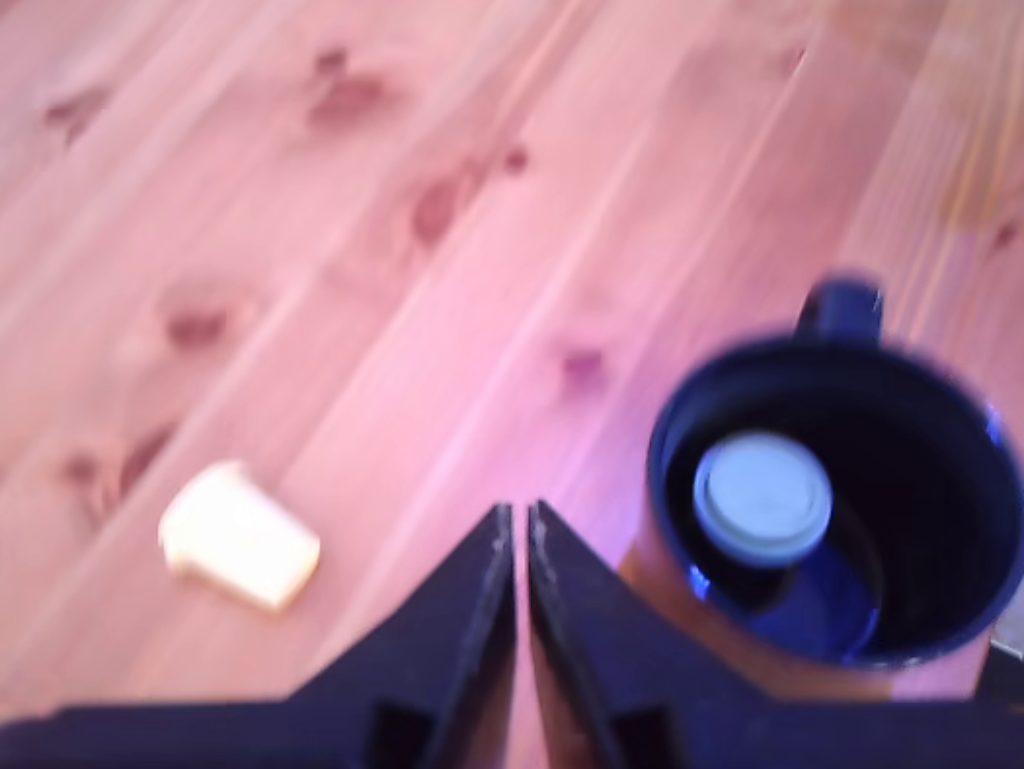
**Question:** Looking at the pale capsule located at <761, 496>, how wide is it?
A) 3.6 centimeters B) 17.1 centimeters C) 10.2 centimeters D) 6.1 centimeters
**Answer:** A

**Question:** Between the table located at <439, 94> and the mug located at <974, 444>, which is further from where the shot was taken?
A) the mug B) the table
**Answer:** B

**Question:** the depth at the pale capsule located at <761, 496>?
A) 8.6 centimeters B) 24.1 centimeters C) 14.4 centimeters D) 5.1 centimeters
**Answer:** B

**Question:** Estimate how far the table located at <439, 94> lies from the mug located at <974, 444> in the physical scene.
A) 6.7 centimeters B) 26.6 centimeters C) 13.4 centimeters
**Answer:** B

